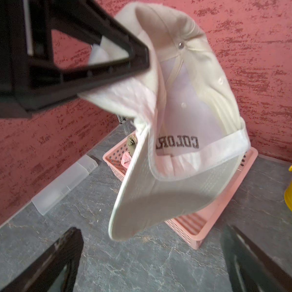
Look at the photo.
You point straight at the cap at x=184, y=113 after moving 1.5 inches to the right and 1.3 inches up.
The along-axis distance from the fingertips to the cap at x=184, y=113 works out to 4.5 inches.
